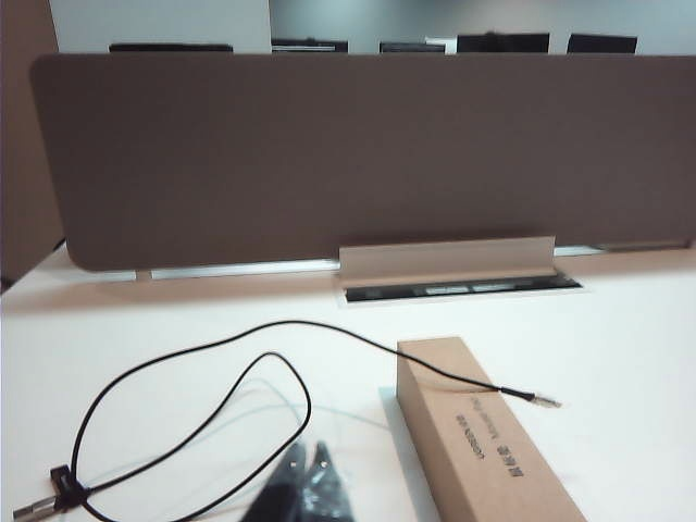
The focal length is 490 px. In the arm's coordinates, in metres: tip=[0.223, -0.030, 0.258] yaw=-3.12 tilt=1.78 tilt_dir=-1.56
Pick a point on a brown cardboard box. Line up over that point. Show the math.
Brown cardboard box: at (479, 436)
Where the gripper would land: below the picture
Error right in the picture ≈ 0.091 m
Error up in the picture ≈ 0.230 m
Picture right, in the arm's axes = (cos(yaw), sin(yaw)) = (cos(-3.12), sin(-3.12)) = (-1.000, -0.022)
Picture up, in the arm's axes = (-sin(yaw), cos(yaw)) = (0.022, -1.000)
Move = error right × picture right + error up × picture up = 0.091 × (-1.000, -0.022) + 0.230 × (0.022, -1.000) = (-0.086, -0.232) m
Goal = tip + move = (0.223, -0.030) + (-0.086, -0.232) = (0.137, -0.262) m
Distance to move = √((-0.086)² + (-0.232)²) = 0.247 m
Lined up before moving (within 0.02 m)? 0.247 ≥ 0.02, so no
